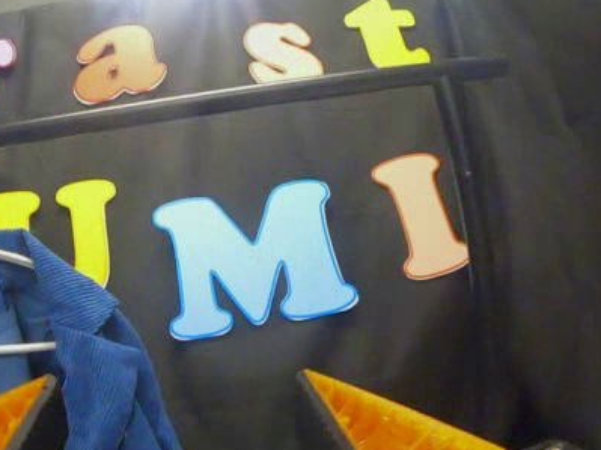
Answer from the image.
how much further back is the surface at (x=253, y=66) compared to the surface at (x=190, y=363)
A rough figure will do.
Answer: 240 millimetres
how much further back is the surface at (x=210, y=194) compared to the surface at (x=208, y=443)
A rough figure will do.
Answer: 159 millimetres
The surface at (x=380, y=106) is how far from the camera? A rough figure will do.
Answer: 1036 millimetres
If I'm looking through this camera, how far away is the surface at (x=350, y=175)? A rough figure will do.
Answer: 963 millimetres
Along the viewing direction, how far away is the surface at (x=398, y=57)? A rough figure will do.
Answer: 1097 millimetres
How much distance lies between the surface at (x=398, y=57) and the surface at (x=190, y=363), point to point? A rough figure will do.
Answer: 890 millimetres
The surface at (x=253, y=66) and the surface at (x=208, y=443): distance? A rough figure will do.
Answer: 879 millimetres
